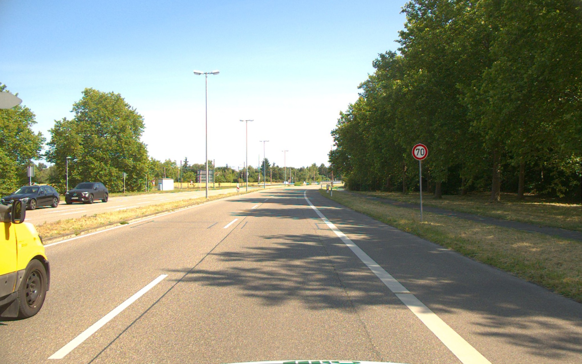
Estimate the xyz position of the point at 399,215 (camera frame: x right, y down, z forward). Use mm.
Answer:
(4789, 1601, 22676)

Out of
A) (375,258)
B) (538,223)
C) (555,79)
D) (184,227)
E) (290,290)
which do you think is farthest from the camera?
(555,79)

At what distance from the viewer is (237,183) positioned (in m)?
61.5

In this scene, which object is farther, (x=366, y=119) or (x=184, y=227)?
(x=366, y=119)

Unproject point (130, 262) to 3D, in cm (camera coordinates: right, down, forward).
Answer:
(-315, 151, 931)

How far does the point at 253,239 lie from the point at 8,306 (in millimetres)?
8371

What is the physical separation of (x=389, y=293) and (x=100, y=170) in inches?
2984

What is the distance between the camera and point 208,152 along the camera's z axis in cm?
4104

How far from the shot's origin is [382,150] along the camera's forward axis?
4631cm

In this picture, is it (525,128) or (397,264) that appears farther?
(525,128)

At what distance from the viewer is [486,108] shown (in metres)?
22.1

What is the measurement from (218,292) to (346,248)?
17.2 feet

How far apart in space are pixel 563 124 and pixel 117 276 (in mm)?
22833

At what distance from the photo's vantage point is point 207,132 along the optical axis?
135 feet

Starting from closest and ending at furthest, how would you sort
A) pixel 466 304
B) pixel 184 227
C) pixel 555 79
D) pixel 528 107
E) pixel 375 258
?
pixel 466 304 < pixel 375 258 < pixel 184 227 < pixel 555 79 < pixel 528 107

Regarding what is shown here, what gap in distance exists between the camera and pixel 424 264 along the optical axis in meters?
9.52

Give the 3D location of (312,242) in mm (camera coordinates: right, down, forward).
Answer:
(428, 1571, 12783)

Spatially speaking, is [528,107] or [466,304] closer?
[466,304]

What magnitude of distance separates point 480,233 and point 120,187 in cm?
6982

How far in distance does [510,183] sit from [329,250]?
207 feet

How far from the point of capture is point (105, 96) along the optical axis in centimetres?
7911

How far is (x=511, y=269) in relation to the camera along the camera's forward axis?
878 cm

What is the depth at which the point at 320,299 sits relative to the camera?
6659 mm
